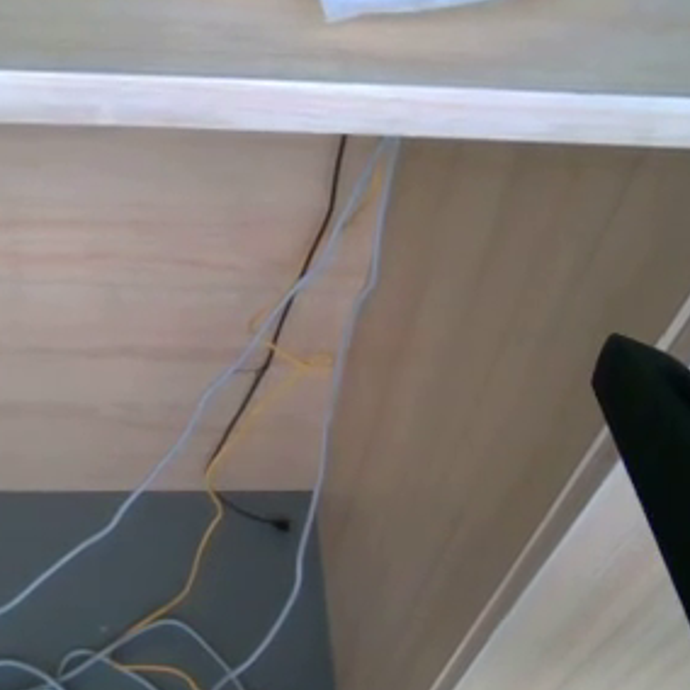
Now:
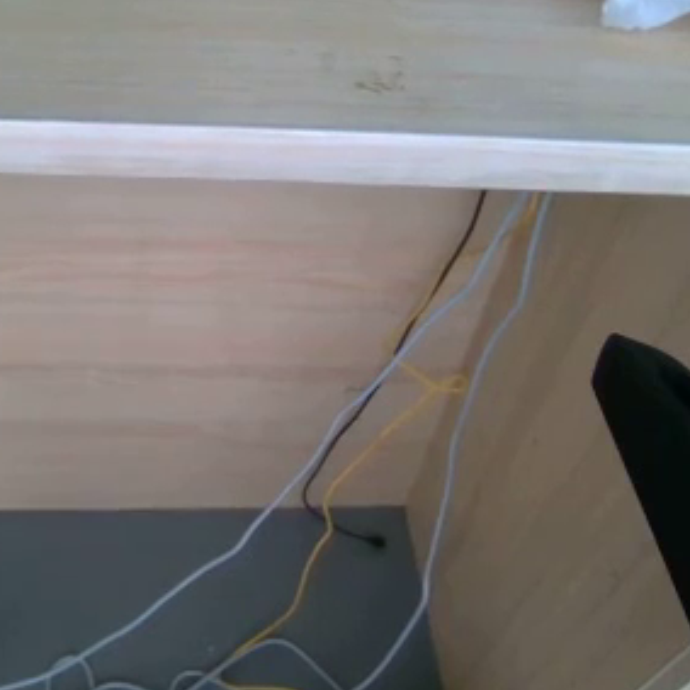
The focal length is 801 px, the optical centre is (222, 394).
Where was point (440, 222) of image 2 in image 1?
[301, 199]
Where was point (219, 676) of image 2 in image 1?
[109, 655]
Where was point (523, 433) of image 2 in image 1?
[380, 411]
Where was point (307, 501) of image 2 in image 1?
[212, 484]
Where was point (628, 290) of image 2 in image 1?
[442, 262]
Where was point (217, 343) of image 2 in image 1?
[96, 323]
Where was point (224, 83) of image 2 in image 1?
out of view
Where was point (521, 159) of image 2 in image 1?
[20, 94]
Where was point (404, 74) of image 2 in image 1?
out of view
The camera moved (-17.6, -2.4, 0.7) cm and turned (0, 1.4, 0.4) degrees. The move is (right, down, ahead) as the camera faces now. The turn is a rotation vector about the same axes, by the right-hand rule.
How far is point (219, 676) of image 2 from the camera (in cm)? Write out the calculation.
Same point in image 1: (109, 655)
Lens distortion: small
Corrected for the turn = (109, 655) rotated by (0, -1.4, -0.4) degrees = (91, 657)
Parallax in x = 91 - 219 = -128 px
Pixels from centre = 91 - 222 = -131 px
Depth = (focal length * move right - pixels from centre * move ahead) / parallax = (801 * (-17.6) - (-131) * 0.7) / (-128) = (-14097.6 - (-91.7)) / (-128) = -14005.9 / (-128) = 109.4 cm
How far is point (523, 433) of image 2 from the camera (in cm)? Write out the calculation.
Same point in image 1: (380, 411)
Lens distortion: small
Corrected for the turn = (380, 411) rotated by (0, -1.4, -0.4) degrees = (360, 410)
Parallax in x = 360 - 523 = -163 px
Pixels from centre = 360 - 222 = 138 px
Depth = (focal length * move right - pixels from centre * move ahead) / parallax = (801 * (-17.6) - 138 * 0.7) / (-163) = (-14097.6 - 96.6) / (-163) = -14194.2 / (-163) = 87.1 cm
